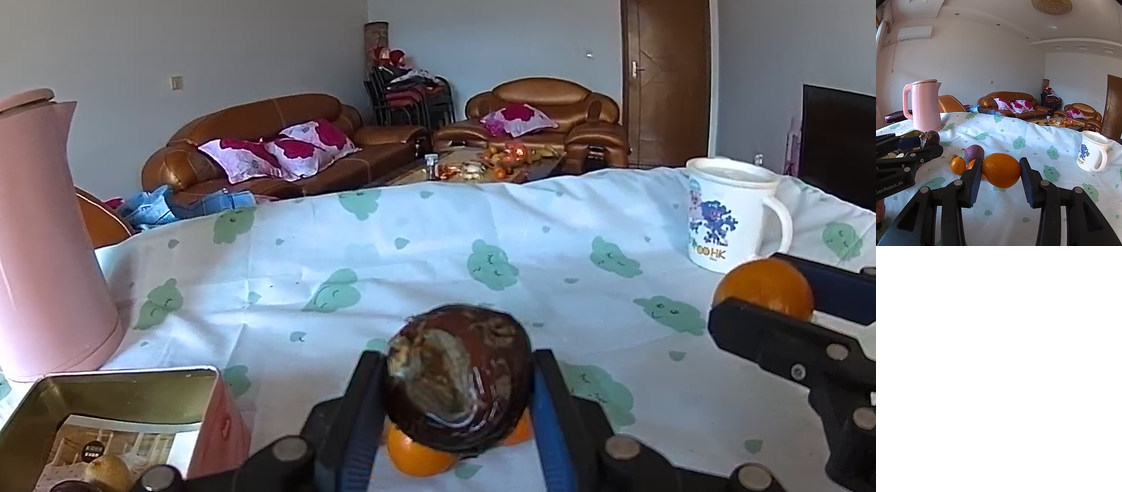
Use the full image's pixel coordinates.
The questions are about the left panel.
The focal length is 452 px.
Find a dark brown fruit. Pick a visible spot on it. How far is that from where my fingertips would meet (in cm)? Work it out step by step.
Where the fingertips would meet: pixel (456, 366), depth ≈ 13.1 cm
Dark brown fruit: pixel (459, 383), depth ≈ 10.1 cm
Forward = object depth - fingertip depth = 10.1 - 13.1 = -3.0 cm
Right of the fingertips ≈ 0.1 cm
Down from the fingertips ≈ -0.4 cm
Total distance = sqrt(forward^2 + right^2 + down^2) = sqrt((-3.0)^2 + 0.1^2 + (-0.4)^2) = 3.0 cm
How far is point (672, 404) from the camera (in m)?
0.232
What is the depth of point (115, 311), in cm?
32.5
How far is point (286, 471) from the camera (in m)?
0.069
